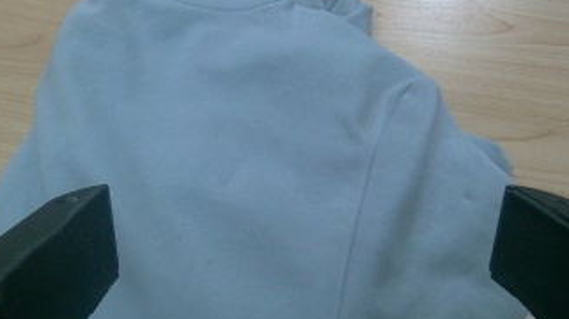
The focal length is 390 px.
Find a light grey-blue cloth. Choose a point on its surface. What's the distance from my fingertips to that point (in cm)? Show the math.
Where the fingertips would meet: at (301, 194), depth ~ 11.2 cm
Light grey-blue cloth: at (305, 188), depth ~ 15.0 cm
Forward = object depth - fingertip depth = 15.0 - 11.2 = 3.8 cm
Right of the fingertips ~ 0.5 cm
Down from the fingertips ~ 0.0 cm
Distance = sqrt(forward**2 + right**2 + down**2) = sqrt(3.8**2 + 0.5**2 + 0.0**2) = 3.8 cm
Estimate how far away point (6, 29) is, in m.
0.234
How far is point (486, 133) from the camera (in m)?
0.175
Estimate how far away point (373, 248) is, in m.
0.137
